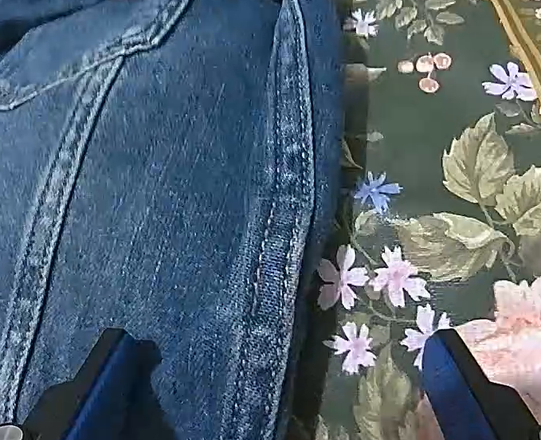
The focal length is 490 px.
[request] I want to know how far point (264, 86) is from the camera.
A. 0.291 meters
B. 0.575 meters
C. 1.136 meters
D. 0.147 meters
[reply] D
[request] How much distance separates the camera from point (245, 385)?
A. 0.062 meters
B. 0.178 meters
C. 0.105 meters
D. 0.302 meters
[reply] C
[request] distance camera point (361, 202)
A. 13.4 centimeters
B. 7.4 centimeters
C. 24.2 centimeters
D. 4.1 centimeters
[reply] A
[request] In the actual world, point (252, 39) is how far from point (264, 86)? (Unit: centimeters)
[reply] 2.1 centimeters
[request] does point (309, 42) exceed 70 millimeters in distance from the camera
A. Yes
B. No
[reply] A
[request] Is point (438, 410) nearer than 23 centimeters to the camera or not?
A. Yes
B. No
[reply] A
